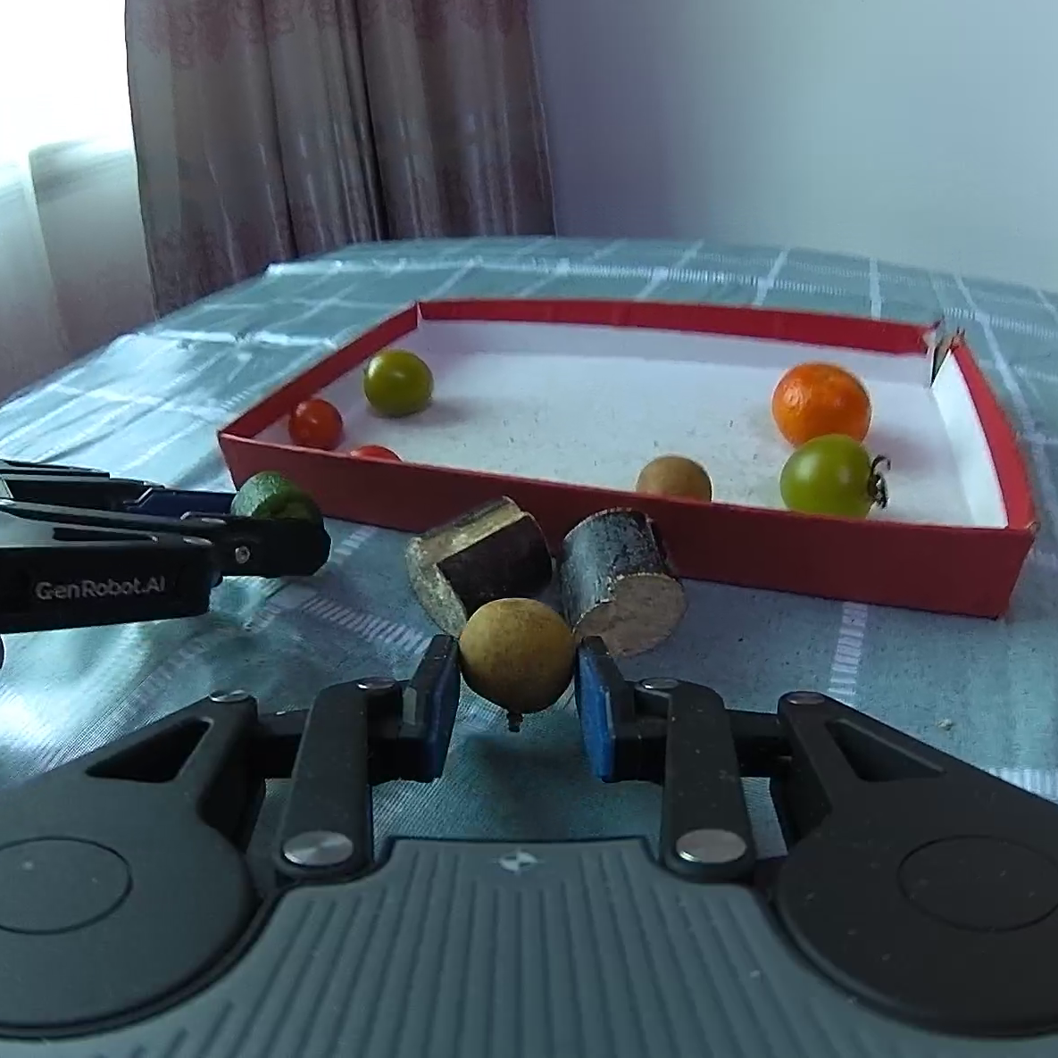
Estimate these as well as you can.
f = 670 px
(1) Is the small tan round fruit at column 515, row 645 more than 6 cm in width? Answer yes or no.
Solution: no
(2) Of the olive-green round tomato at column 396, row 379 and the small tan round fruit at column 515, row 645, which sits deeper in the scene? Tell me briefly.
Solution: The farther one is the olive-green round tomato.
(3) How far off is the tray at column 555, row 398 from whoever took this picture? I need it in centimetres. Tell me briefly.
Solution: That's 33.7 cm.
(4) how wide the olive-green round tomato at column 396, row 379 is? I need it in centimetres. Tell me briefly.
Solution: That'd be about 3.5 cm.
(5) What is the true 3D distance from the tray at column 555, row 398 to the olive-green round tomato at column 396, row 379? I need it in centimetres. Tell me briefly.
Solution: About 8.0 cm, straight-line.
